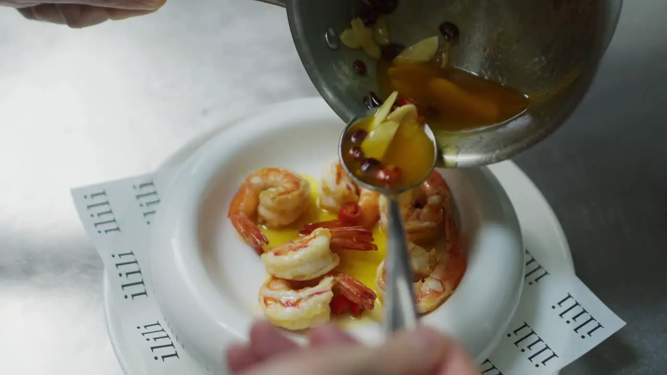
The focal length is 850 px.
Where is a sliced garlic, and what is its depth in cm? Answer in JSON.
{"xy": [419, 51], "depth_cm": 51.9}
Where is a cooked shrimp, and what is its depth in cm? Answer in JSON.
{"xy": [309, 300], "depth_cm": 46.6}
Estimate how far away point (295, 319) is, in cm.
46.2
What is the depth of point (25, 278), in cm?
56.1
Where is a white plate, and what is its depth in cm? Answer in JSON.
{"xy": [236, 272], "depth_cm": 52.1}
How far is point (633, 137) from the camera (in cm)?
64.3
